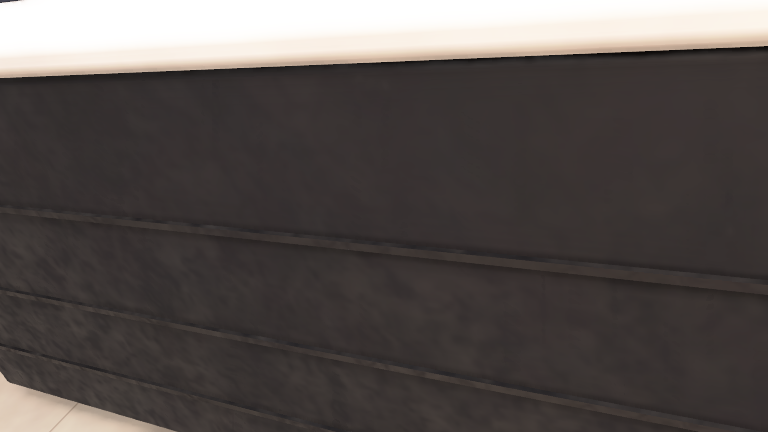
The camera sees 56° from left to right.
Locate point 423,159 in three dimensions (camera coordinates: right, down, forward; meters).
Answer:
(0.036, -0.051, 0.654)

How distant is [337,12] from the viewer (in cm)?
60.2

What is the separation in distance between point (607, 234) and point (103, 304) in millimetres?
790

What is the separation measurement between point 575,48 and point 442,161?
168 mm

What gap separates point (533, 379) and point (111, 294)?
63.9 centimetres

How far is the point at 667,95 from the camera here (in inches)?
20.45

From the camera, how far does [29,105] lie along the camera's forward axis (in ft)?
2.880

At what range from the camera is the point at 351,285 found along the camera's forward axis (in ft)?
2.639

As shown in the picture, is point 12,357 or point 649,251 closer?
point 649,251

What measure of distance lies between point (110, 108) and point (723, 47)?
628 millimetres

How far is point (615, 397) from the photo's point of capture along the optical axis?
2.369 ft

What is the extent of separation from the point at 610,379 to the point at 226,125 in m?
0.463

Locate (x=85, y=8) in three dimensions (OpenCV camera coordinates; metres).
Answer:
(-0.353, -0.246, 0.854)

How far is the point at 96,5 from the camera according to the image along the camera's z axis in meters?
0.854

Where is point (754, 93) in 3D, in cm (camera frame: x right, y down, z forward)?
(25.2, -8.3, 49.2)

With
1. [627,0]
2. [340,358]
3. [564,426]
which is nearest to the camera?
[627,0]

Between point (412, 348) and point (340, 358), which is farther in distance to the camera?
point (340, 358)

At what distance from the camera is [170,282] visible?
0.971 m

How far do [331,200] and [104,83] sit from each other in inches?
11.36

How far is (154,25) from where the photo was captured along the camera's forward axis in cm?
71.0

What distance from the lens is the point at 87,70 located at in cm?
77.6

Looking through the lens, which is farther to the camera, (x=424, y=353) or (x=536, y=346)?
(x=424, y=353)

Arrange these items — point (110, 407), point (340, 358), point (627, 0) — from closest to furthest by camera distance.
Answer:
point (627, 0) < point (340, 358) < point (110, 407)
